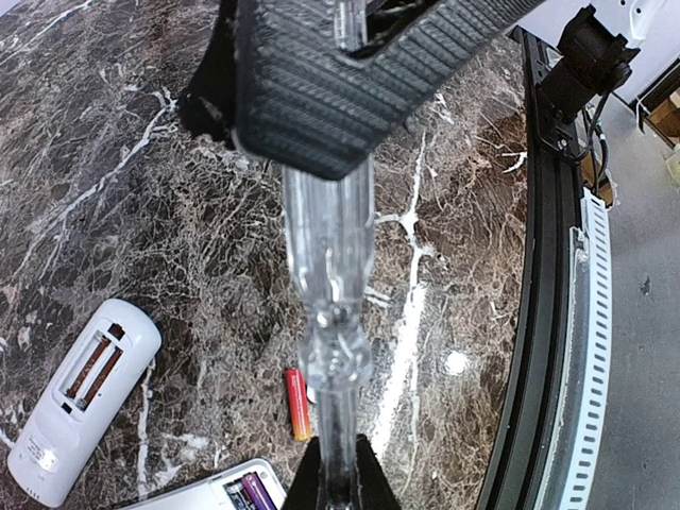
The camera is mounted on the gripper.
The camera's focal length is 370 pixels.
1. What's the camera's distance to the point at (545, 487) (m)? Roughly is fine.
It's roughly 0.21 meters from the lens.
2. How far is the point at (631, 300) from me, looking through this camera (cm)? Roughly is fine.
The point at (631, 300) sits about 30 centimeters away.
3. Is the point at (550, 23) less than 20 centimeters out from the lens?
Nope
